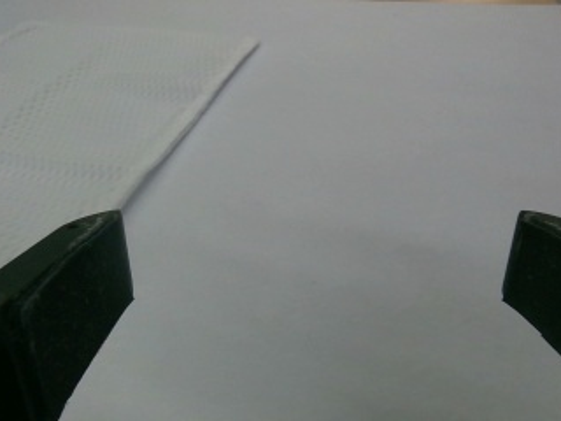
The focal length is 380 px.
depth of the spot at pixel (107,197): 228 mm
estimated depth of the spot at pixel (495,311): 152 mm
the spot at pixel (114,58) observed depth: 360 mm
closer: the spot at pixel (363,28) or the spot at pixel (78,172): the spot at pixel (78,172)
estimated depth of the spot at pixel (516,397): 130 mm
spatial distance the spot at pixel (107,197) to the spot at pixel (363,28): 264 mm
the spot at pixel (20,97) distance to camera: 332 mm
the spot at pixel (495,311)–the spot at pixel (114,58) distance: 369 mm
